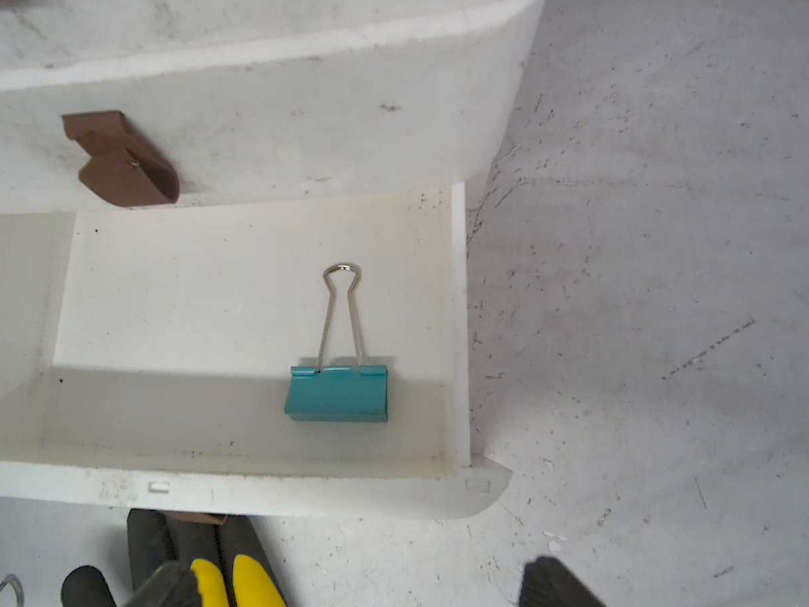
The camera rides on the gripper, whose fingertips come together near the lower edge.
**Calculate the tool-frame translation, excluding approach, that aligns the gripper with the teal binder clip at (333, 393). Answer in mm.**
left: 12 mm, then down: 46 mm

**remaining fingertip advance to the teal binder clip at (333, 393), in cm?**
13.3 cm

